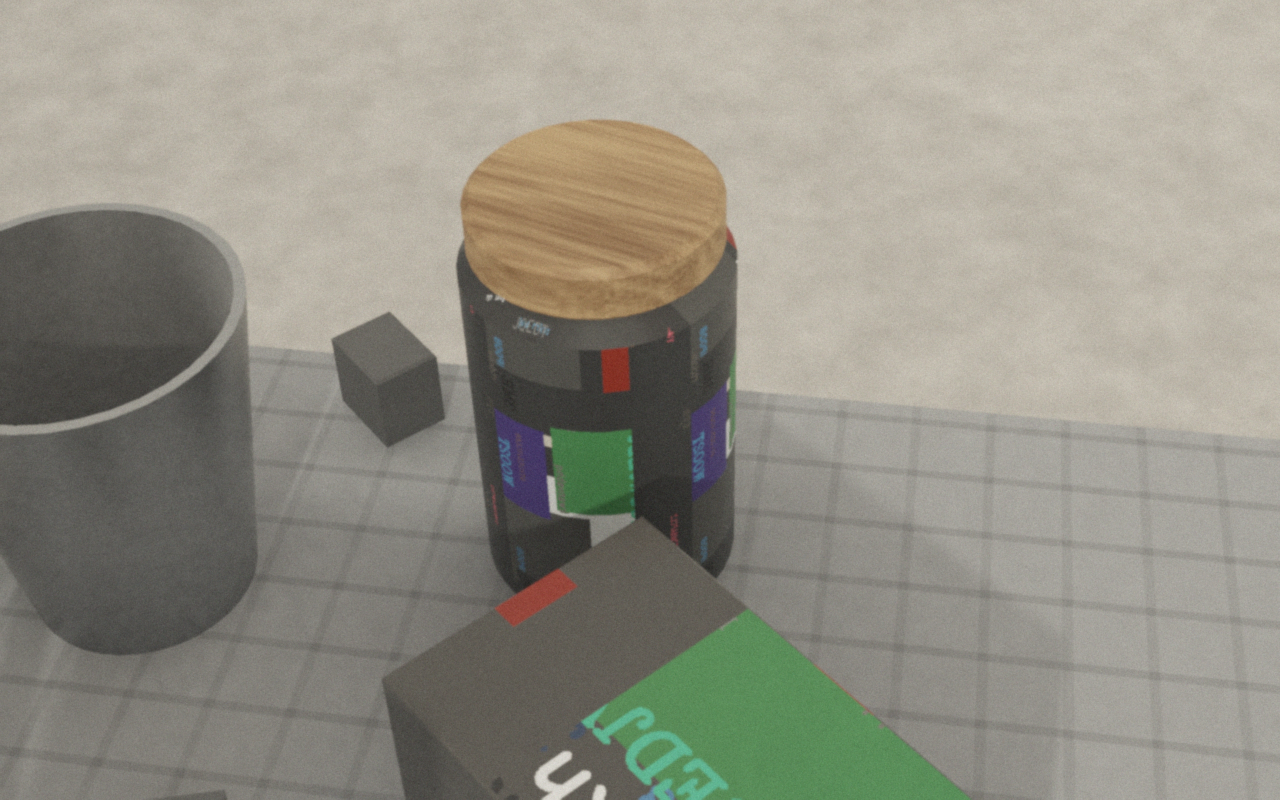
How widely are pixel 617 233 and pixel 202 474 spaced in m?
0.122

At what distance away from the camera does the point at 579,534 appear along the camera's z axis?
0.451m

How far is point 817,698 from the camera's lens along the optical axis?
0.367 m

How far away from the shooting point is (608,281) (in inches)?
15.71

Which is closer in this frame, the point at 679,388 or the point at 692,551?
the point at 679,388

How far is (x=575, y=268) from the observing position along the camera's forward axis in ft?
1.308

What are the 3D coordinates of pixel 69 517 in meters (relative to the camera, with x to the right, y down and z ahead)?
(-0.136, 0.028, 0.430)

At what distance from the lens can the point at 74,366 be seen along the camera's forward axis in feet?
1.608

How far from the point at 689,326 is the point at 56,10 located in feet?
5.686

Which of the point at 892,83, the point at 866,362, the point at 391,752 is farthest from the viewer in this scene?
the point at 892,83

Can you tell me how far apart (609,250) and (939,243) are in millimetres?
1256

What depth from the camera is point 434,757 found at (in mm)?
371

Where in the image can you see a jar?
[600,343]

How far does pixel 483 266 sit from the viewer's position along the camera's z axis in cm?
41.2

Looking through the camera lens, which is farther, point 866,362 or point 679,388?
point 866,362

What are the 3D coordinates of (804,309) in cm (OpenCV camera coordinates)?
(14.3, -7.9, 156.1)

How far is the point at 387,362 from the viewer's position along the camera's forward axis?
1.713 ft

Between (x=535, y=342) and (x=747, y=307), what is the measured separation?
1161mm
